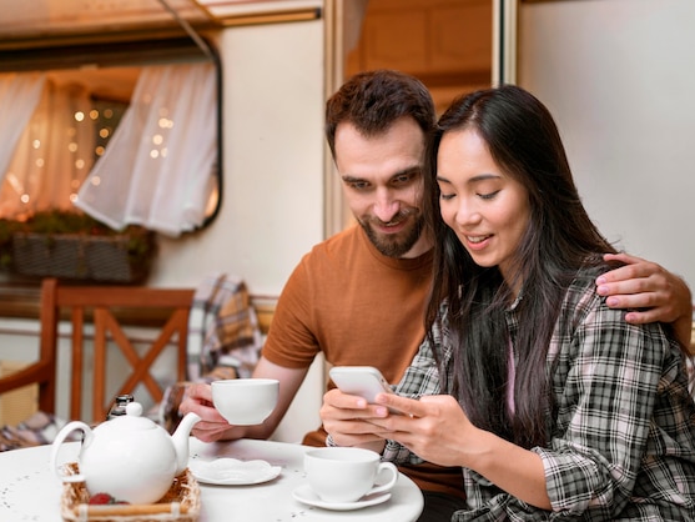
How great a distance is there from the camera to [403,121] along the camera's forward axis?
91.0 inches

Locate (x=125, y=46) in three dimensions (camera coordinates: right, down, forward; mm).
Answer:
(-987, -951, 4112)

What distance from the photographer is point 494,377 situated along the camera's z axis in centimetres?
187

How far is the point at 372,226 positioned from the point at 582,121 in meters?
1.25

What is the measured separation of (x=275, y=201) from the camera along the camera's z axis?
393cm

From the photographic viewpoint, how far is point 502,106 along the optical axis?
177cm

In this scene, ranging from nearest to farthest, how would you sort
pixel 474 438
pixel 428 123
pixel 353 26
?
1. pixel 474 438
2. pixel 428 123
3. pixel 353 26

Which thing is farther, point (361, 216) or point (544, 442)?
point (361, 216)

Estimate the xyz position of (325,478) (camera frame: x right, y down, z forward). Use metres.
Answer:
(-0.04, 0.36, 1.51)

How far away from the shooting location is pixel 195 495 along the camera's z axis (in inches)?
56.8

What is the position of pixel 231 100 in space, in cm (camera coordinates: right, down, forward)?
(-50, -69, 397)

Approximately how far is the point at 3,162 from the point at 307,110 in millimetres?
1375

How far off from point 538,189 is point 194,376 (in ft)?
7.36

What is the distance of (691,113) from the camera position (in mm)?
3148

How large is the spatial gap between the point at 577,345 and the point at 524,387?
5.0 inches

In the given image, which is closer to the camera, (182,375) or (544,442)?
(544,442)

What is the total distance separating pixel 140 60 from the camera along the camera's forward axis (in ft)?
13.4

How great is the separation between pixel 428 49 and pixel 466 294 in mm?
3737

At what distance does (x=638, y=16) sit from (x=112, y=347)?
264 centimetres

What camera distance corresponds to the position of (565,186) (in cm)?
179

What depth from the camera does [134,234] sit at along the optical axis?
3.96 metres

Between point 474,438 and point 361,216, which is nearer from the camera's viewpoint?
point 474,438

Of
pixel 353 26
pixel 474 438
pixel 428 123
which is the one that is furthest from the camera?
pixel 353 26
